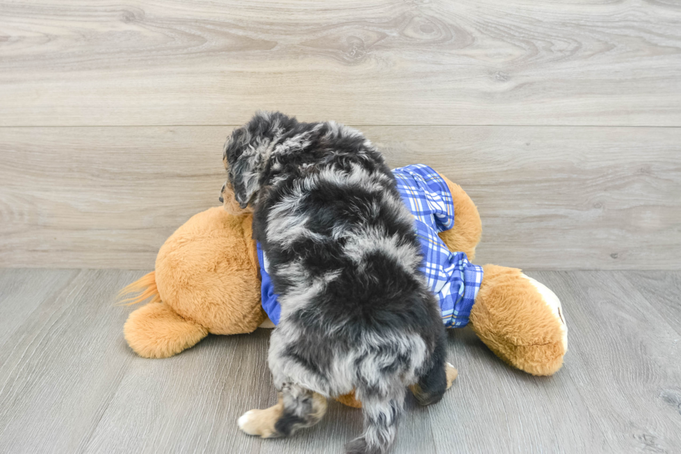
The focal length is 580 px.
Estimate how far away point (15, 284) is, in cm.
75.0
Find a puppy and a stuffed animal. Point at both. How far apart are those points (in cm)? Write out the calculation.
Puppy: at (335, 277), depth ≈ 46.8 cm
Stuffed animal: at (235, 298), depth ≈ 59.9 cm
Gap in the image plane ≈ 10.9 cm
Depth gap = 59.9 - 46.8 = 13.1 cm
Distance = sqrt(gap in the image plane^2 + depth gap^2) = sqrt(10.9^2 + 13.1^2) = 17.0 cm
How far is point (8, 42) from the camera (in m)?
0.672
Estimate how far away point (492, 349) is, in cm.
59.6
